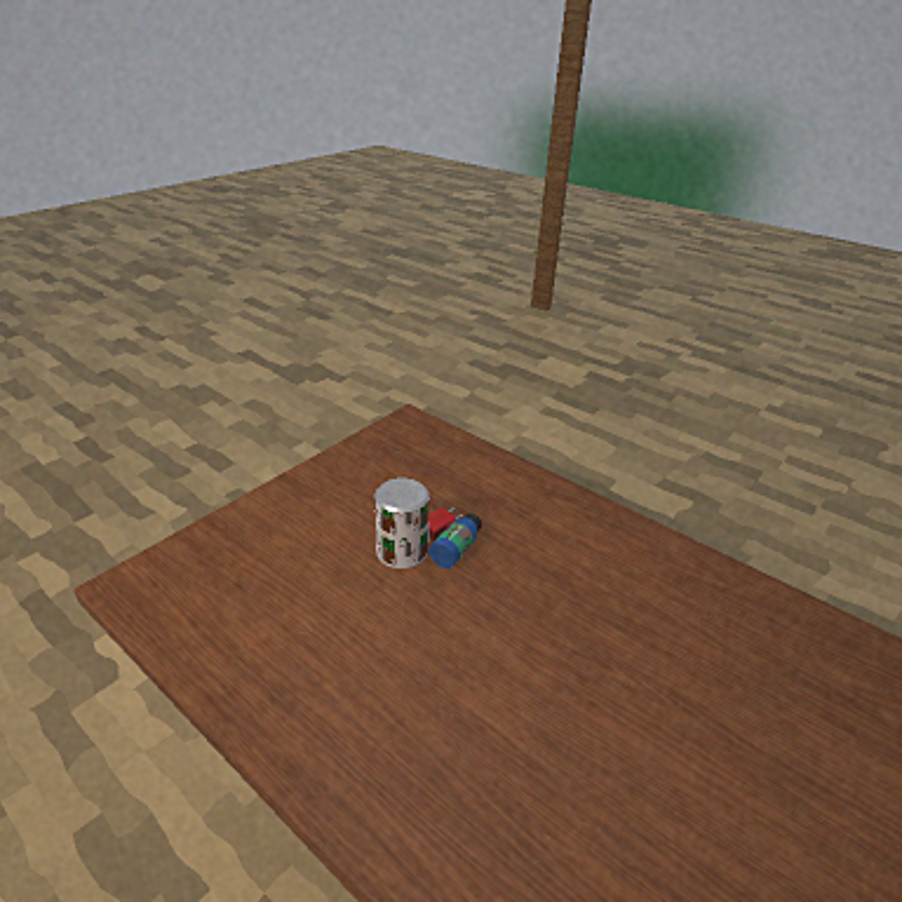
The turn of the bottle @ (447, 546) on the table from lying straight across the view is 59°.
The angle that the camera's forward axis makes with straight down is 55°.
